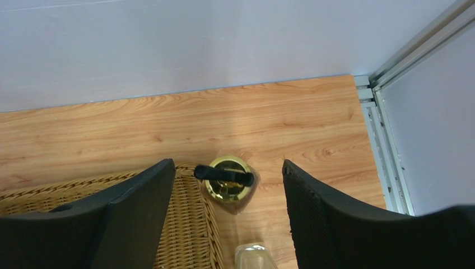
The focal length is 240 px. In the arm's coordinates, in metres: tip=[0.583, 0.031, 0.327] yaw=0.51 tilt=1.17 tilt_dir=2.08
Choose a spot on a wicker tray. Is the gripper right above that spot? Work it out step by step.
Wicker tray: at (190, 246)
Going straight down, the gripper lands at: (225, 165)
Gap right in the image ≈ -0.072 m
Gap up in the image ≈ -0.086 m
Image right, in the arm's axes = (cos(yaw), sin(yaw)) = (cos(0.51), sin(0.51)) = (0.873, 0.488)
Image up, in the arm's axes = (-sin(yaw), cos(yaw)) = (-0.488, 0.873)
Move = gap right × image right + gap up × image up = -0.072 × (0.873, 0.488) + (-0.086) × (-0.488, 0.873) = (-0.021, -0.110) m
Target = tip + move = (0.583, 0.031) + (-0.021, -0.110) = (0.562, -0.079) m
Distance to move = √((-0.021)² + (-0.110)²) = 0.112 m
Lined up (within 0.02 m)? 0.112 ≥ 0.02, so no
